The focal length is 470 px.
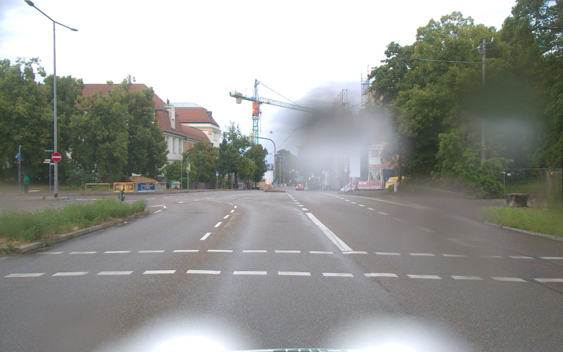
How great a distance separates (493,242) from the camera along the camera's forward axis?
474 inches

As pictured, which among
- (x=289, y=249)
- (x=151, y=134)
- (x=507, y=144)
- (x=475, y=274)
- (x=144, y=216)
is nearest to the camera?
(x=475, y=274)

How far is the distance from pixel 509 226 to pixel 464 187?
18993 millimetres

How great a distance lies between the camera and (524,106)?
65.0 ft

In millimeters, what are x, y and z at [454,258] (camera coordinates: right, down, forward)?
(3343, 1607, 9376)

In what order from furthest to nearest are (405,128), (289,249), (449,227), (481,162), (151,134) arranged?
(151,134), (405,128), (481,162), (449,227), (289,249)

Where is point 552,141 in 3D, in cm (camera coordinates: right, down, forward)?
(1210, -139, 2151)

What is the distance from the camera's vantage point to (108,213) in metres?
15.3

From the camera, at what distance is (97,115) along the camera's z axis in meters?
50.9

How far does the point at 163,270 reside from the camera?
24.9 ft

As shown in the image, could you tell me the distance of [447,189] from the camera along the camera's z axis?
3534 cm

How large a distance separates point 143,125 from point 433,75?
35.6 meters

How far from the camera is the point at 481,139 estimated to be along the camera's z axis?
3470cm

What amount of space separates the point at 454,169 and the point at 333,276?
31089mm

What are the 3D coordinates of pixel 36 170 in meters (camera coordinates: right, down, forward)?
(-26.18, -0.26, 49.65)

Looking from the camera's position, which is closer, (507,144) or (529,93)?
(529,93)

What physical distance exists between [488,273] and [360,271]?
85.1 inches

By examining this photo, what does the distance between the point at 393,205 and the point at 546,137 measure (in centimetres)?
868

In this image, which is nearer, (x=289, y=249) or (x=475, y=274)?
(x=475, y=274)

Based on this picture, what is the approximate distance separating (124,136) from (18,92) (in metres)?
11.4

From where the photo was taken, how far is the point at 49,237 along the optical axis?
11.0 m

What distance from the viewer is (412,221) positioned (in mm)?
17528

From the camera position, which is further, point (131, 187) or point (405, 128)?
point (131, 187)
